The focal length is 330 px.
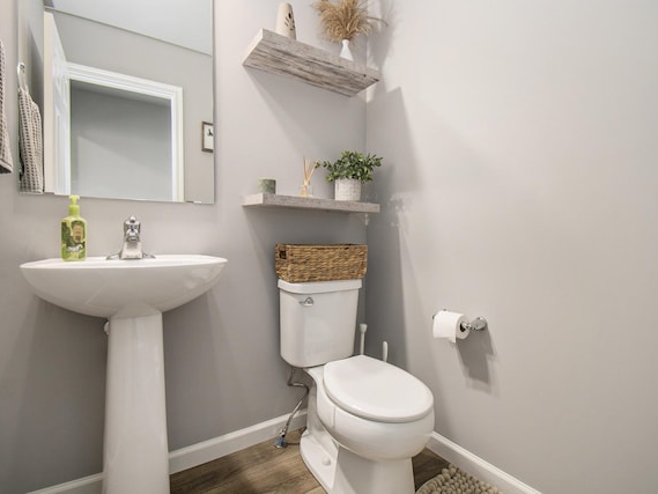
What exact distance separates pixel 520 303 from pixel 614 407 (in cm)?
38

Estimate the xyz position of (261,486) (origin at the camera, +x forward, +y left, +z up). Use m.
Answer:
(1.29, 0.26, -0.92)

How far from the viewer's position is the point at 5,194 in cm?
107

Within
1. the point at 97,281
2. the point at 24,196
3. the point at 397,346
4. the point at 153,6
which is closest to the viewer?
the point at 97,281

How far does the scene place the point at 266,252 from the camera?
156cm

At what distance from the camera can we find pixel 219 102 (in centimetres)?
142

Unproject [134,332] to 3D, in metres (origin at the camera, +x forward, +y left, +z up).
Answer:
(1.05, 0.61, -0.27)

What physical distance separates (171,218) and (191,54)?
2.20ft

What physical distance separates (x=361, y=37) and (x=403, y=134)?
2.18ft

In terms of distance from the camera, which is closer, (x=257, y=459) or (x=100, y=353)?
(x=100, y=353)

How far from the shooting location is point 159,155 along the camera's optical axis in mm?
1325

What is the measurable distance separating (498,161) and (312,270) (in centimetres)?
85

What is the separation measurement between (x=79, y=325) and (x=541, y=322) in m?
1.62

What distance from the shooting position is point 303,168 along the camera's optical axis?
1652 millimetres

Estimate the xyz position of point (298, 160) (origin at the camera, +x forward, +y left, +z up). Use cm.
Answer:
(164, 15, 43)

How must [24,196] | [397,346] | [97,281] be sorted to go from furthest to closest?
[397,346] > [24,196] > [97,281]

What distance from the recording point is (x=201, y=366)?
1.41m

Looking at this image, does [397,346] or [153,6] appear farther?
[397,346]

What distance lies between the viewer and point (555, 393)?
3.66ft

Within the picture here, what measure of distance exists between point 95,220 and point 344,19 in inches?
56.4

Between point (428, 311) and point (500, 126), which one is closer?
point (500, 126)

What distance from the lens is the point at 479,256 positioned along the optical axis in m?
1.33

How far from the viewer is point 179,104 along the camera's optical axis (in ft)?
4.44
